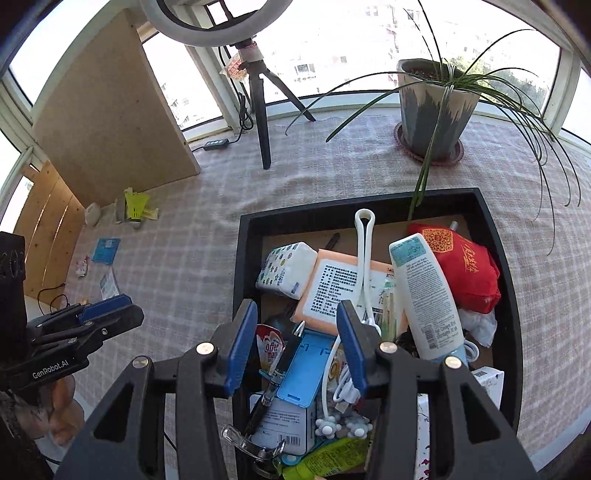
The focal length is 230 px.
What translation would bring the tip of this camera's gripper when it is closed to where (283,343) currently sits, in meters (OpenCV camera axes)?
(-0.014, 0.059, 0.080)

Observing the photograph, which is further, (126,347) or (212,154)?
(212,154)

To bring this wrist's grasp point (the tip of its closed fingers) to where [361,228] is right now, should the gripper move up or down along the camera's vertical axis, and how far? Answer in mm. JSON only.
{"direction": "up", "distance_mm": 55}

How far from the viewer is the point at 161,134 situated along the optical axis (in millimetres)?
347

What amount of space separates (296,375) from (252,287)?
0.388 feet

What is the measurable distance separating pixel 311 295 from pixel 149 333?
0.29 meters

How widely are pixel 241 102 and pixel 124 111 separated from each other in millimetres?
248

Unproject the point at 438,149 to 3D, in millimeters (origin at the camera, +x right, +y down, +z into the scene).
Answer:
(224, -153, 284)

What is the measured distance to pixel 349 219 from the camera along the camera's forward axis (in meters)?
0.28

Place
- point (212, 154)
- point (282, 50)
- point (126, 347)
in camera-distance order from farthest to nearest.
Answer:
point (212, 154), point (282, 50), point (126, 347)

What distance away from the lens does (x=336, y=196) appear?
324 mm

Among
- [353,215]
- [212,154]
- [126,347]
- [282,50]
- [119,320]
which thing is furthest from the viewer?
[212,154]

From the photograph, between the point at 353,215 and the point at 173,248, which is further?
the point at 173,248

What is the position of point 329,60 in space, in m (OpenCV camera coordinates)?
(0.068, -0.375, 0.342)

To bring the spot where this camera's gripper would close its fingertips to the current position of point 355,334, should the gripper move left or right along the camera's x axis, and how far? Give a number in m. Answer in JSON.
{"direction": "right", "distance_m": 0.023}

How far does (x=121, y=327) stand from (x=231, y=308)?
165 mm

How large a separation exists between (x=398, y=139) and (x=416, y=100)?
0.11 metres

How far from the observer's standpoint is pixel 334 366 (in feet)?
0.59

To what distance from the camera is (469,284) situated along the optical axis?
0.16 metres

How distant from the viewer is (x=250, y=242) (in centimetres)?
28.0

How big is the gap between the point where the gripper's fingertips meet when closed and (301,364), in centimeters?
9.6

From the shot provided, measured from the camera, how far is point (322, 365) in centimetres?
18.7

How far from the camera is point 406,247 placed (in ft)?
0.63

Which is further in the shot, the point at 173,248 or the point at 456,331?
the point at 173,248

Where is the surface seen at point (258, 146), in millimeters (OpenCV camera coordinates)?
(-75, -198, 419)

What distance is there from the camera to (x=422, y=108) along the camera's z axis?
9.12 inches

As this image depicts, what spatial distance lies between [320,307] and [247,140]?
38.3cm
